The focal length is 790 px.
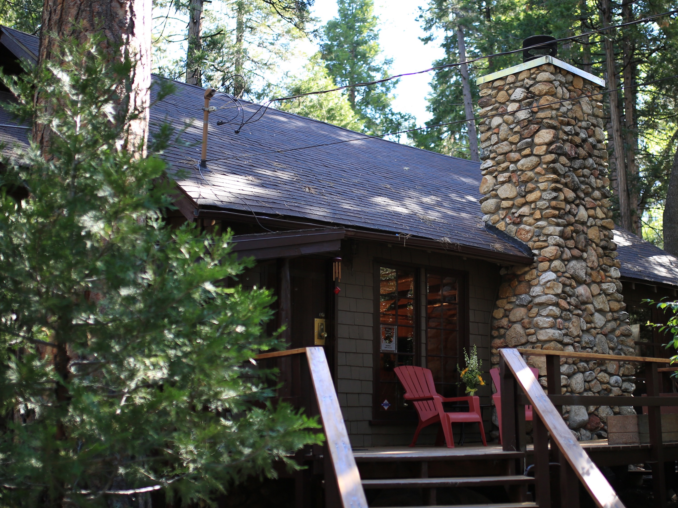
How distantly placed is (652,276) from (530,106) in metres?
3.92

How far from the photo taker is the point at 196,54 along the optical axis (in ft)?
53.4

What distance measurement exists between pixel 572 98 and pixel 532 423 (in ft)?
15.8

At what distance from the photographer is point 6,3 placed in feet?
56.3

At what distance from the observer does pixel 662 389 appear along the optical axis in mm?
10271

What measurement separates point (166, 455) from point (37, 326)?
82 centimetres

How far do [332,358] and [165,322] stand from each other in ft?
15.8

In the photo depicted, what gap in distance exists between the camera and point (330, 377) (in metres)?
5.04

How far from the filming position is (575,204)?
917 cm

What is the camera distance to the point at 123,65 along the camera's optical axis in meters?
3.36

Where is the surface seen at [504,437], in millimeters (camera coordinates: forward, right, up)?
(5862, 1248, -1390)

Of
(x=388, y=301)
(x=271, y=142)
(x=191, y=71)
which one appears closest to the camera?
(x=388, y=301)

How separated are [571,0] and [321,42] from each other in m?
6.98

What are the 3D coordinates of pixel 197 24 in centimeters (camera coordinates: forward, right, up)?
(1681, -293, 480)

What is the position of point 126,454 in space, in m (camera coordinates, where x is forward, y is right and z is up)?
(3.05, -0.80, -0.76)

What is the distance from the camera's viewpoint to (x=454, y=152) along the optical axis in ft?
87.7

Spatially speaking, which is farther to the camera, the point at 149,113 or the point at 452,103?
the point at 452,103

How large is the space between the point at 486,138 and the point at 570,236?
170 centimetres

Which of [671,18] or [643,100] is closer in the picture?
[671,18]

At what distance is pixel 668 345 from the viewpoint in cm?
634

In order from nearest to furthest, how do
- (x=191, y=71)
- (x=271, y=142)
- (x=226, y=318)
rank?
1. (x=226, y=318)
2. (x=271, y=142)
3. (x=191, y=71)

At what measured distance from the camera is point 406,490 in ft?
19.6

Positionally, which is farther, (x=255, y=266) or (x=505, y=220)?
(x=505, y=220)
